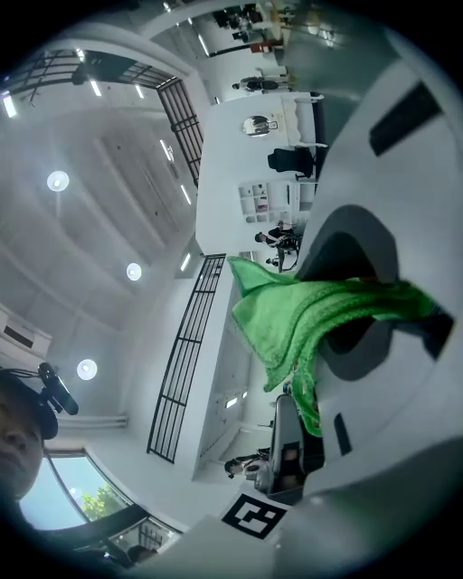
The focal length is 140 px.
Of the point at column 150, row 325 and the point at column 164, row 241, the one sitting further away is the point at column 164, row 241.
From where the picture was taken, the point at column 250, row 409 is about 17.4 ft away.
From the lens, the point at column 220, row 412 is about 10.3 ft away.
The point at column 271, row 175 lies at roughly 7.5 ft from the camera.
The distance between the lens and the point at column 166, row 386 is 8.7 ft.
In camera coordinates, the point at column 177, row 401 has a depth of 7.7 ft.
